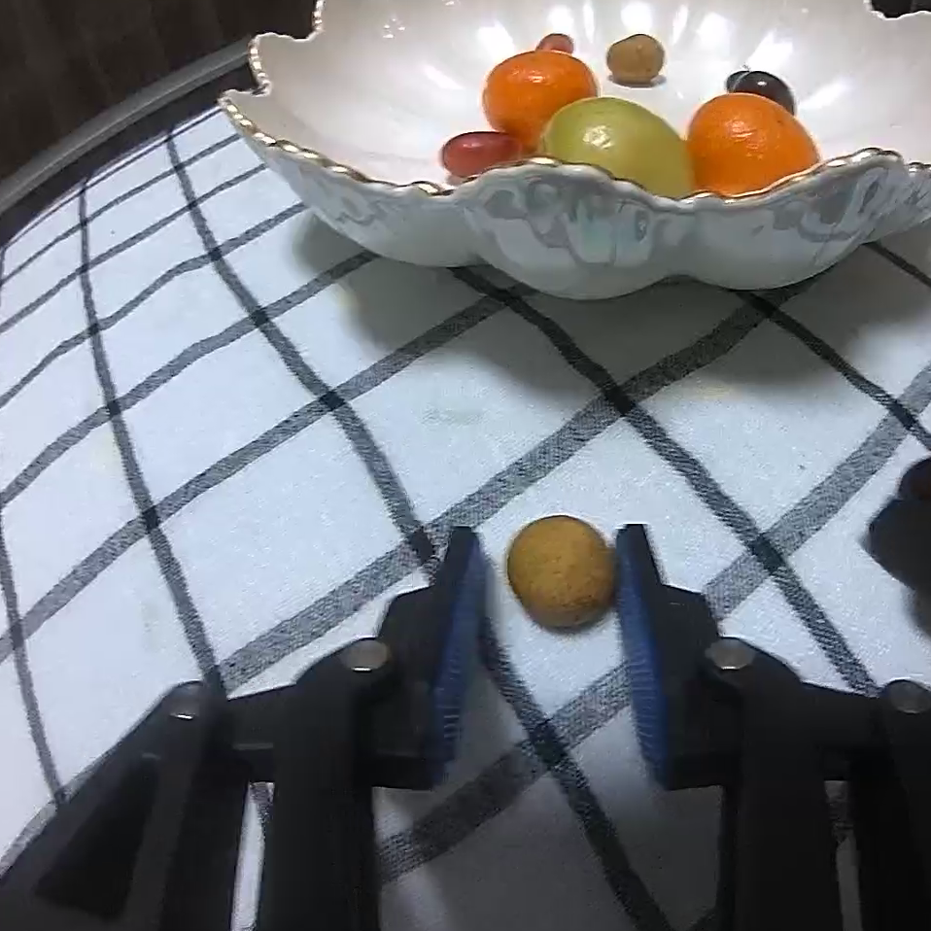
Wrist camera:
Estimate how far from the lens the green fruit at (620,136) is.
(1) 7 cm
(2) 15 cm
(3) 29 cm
2
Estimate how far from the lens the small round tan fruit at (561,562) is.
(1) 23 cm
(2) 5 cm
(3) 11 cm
3
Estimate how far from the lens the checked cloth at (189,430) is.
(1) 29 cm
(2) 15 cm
2
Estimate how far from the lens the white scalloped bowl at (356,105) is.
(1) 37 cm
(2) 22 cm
2
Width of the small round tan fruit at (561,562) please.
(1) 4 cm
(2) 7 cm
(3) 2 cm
3
